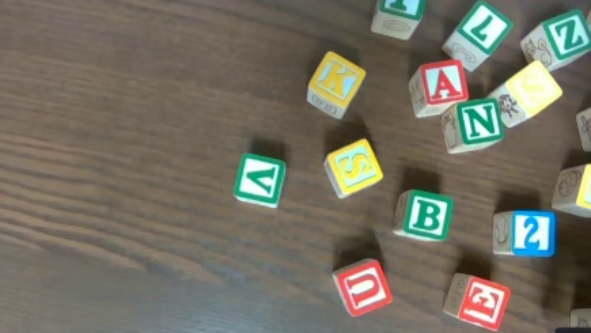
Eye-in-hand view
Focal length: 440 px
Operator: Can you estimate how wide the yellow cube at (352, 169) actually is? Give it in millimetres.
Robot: It measures about 34 millimetres.
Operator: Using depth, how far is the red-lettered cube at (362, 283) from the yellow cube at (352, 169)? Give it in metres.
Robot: ~0.077 metres
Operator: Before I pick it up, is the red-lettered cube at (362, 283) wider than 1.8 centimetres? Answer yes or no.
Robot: yes
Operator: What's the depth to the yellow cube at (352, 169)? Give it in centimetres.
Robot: Estimated at 29.8 centimetres.
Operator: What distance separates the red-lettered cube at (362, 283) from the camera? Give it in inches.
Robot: Close to 11.6 inches.
